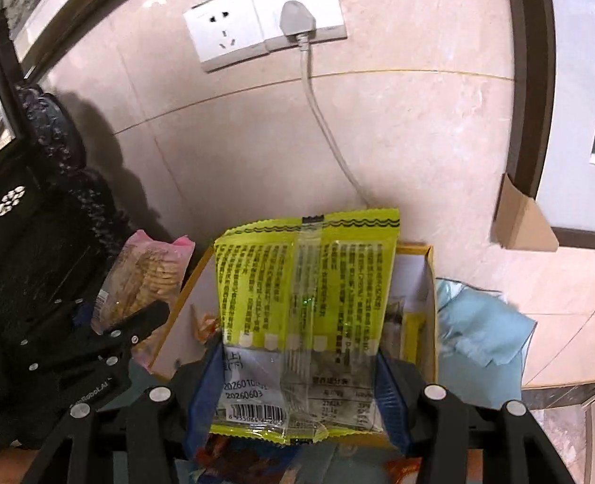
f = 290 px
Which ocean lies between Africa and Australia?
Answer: The Indian Ocean lies between Africa and Australia.
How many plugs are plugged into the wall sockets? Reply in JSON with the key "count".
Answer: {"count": 1}
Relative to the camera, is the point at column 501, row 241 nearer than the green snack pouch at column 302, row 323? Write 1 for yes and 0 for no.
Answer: 0
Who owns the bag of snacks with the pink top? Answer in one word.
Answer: Unknown
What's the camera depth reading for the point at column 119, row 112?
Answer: about 36.6 cm
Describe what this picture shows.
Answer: A gripper holds up a yellow-green packet with printed text in front of an open box, with a tiled wall and power sockets behind it.
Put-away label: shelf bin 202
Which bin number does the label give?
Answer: The label gives bin number 202.
